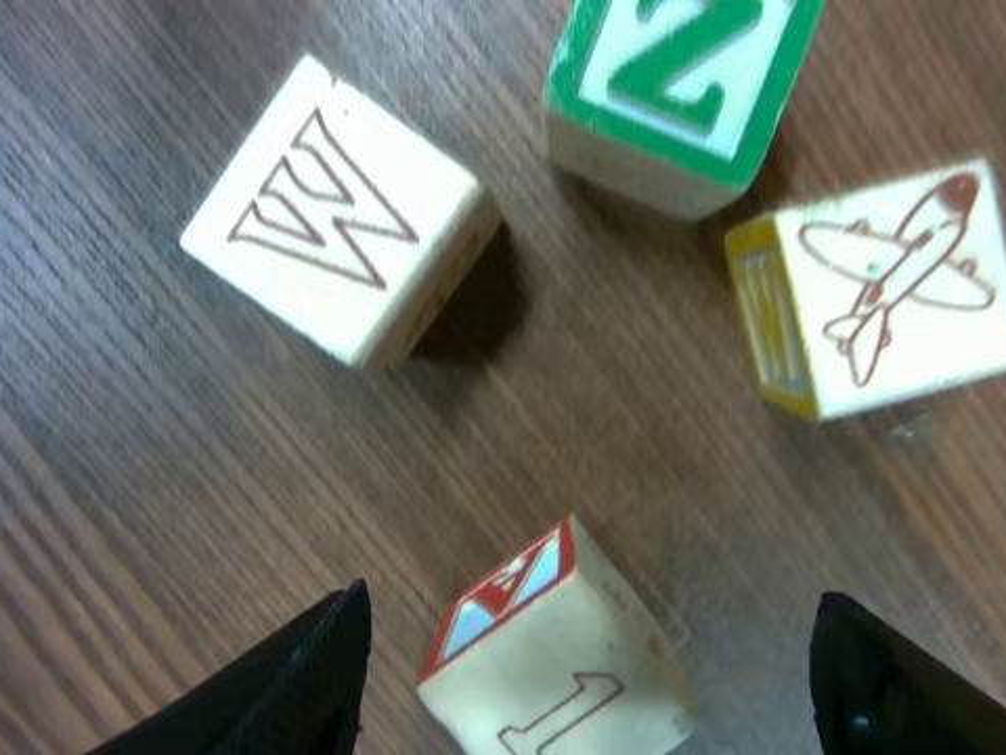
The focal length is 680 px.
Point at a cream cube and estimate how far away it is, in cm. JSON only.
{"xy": [342, 227], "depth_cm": 8.8}
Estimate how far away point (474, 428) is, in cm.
12.3
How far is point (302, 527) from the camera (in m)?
0.123
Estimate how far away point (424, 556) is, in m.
0.124
